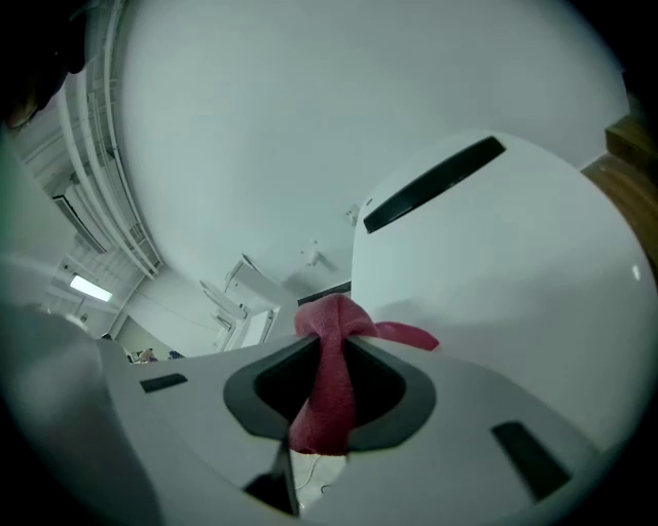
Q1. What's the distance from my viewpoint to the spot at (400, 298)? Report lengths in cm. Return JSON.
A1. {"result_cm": 19.5}

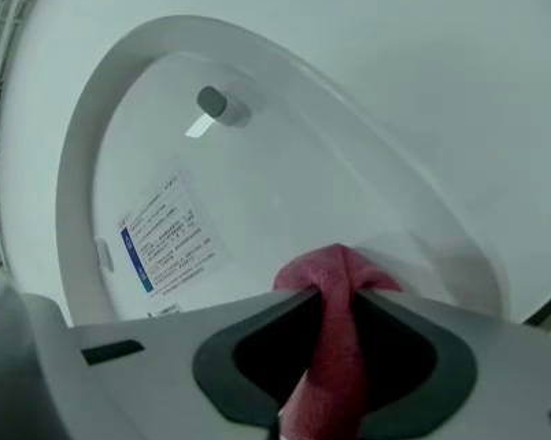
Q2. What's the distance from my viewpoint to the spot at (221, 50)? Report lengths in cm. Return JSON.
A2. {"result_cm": 16.2}

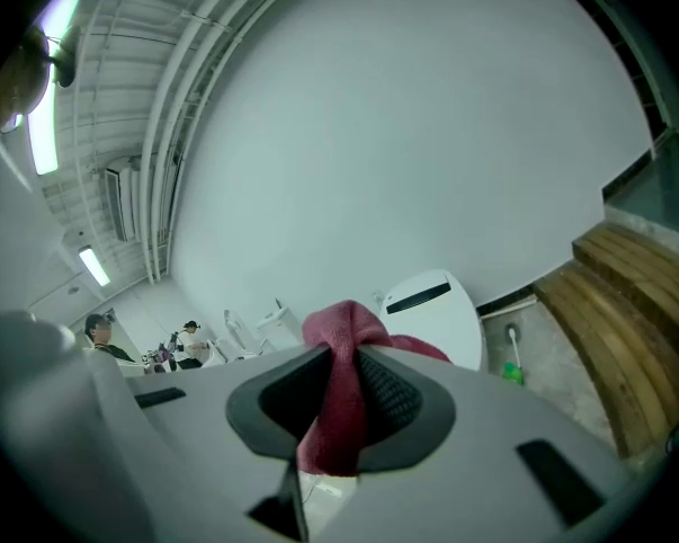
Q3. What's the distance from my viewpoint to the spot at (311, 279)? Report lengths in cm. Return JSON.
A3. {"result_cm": 129.3}

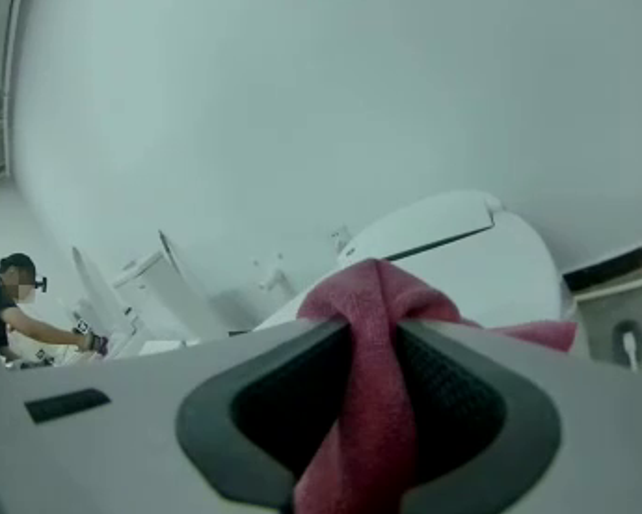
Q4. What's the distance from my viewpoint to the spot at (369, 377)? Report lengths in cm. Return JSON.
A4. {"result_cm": 10.4}

